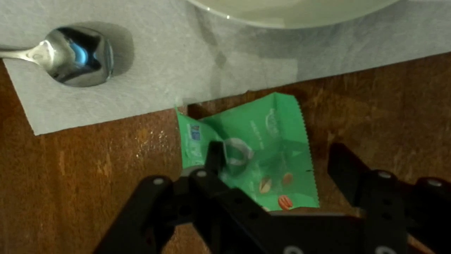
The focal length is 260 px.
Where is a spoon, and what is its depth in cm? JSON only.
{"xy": [79, 56], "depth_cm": 15.1}
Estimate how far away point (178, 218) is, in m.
0.115
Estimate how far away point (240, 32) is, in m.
0.166
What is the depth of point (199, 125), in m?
0.160
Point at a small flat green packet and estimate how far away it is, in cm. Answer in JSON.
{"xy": [271, 140], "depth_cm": 16.3}
